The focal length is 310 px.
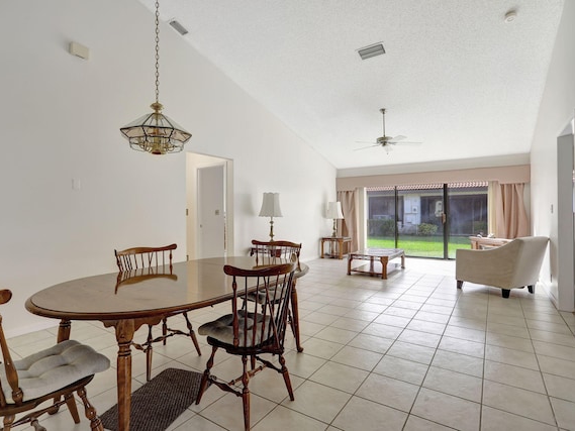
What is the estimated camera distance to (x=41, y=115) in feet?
9.52

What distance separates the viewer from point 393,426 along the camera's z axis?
1626 millimetres

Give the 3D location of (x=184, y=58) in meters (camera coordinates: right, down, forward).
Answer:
(-1.38, -2.11, 4.14)

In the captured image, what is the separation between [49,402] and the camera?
6.13ft

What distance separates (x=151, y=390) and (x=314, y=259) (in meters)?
5.60

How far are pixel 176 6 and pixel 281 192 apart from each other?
3.46 meters

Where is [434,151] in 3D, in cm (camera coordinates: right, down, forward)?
(307, -133, 658)

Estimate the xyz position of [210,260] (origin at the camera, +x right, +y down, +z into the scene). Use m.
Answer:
(-0.68, 0.40, 2.73)

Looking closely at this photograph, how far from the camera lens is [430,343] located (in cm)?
265

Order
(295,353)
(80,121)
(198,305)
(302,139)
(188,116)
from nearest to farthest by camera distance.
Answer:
1. (198,305)
2. (295,353)
3. (80,121)
4. (188,116)
5. (302,139)

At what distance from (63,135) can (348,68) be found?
3.45 metres

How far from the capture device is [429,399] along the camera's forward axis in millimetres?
1863

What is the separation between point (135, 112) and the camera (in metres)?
3.63

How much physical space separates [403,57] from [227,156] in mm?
2772

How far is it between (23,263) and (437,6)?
464 cm

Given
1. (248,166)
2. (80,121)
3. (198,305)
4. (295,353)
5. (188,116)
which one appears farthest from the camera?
(248,166)

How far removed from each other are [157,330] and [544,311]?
411 cm

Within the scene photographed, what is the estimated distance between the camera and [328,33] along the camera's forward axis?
3.64 meters

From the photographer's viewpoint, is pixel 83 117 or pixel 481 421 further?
pixel 83 117

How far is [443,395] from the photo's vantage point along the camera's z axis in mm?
1904

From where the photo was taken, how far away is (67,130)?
3.07 m

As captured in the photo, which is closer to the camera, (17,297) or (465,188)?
(17,297)
